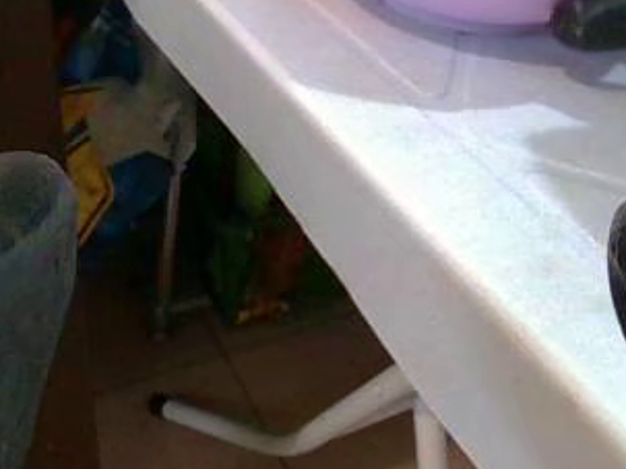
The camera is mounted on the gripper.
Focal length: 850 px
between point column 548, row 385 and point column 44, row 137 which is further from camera Point column 44, row 137.
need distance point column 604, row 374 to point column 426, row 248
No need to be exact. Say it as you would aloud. Five centimetres.
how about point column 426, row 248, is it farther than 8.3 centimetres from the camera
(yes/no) Yes.
